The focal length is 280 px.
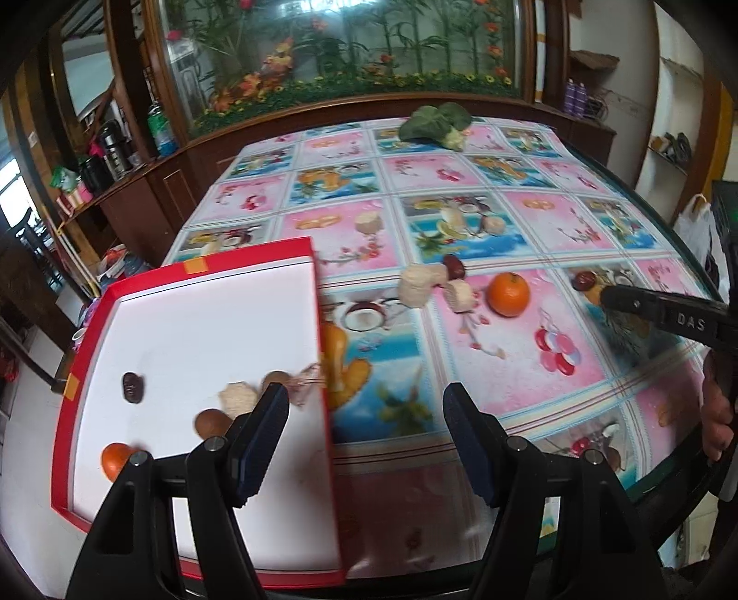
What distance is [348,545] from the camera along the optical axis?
12.0cm

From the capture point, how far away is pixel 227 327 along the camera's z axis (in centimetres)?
21.9

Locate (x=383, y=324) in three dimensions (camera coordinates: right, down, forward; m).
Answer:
(0.014, 0.009, 0.217)

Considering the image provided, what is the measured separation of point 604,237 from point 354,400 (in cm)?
36.3

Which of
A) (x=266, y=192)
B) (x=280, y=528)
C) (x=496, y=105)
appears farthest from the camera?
(x=496, y=105)

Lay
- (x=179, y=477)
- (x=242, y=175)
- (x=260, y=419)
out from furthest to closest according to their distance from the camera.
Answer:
(x=242, y=175) → (x=260, y=419) → (x=179, y=477)

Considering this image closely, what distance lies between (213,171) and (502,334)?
4.930 ft

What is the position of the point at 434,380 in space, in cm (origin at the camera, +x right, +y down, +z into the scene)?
(4.5, 4.6, 18.3)

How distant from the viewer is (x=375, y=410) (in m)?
0.174

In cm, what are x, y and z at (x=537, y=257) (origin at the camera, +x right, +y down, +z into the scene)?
(17.4, -5.5, 24.9)

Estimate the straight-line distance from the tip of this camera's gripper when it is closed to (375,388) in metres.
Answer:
0.056

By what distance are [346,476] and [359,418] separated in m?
0.039

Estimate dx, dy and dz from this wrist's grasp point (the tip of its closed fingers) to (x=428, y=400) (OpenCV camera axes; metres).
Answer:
(0.040, 0.022, 0.044)

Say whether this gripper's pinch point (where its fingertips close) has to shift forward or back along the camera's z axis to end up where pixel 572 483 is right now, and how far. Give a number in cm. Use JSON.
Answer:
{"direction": "back", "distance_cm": 7.5}

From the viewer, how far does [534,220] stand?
28.9cm

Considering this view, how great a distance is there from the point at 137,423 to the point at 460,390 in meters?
0.233

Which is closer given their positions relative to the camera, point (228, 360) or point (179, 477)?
point (179, 477)

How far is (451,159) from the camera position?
41.2 cm

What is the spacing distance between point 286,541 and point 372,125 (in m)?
0.676

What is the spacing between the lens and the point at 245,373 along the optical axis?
19.1cm

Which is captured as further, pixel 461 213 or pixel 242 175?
pixel 242 175

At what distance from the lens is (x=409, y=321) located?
21.6 centimetres

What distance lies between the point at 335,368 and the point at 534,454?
15.1 centimetres

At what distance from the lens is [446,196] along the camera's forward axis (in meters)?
0.326

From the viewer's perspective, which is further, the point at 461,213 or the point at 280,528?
the point at 461,213

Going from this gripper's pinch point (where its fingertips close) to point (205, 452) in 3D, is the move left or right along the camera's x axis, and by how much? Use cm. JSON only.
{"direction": "left", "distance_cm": 4.6}

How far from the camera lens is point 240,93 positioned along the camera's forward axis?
0.931 metres
